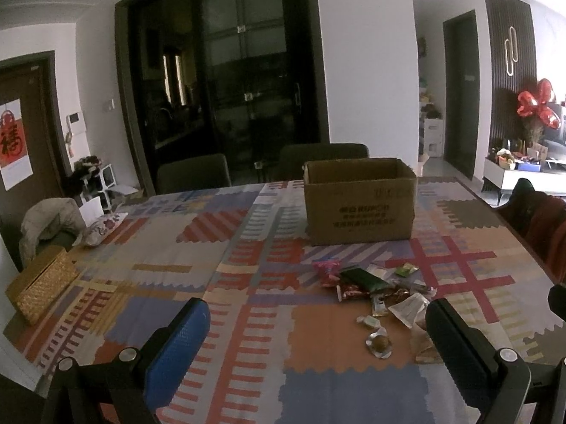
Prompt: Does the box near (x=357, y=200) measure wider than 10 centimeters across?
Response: yes

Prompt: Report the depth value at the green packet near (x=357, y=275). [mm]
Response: roughly 449 millimeters

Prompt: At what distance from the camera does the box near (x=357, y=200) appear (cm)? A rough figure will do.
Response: roughly 52 centimeters

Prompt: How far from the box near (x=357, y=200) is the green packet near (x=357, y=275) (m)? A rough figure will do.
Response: roughly 0.16 meters

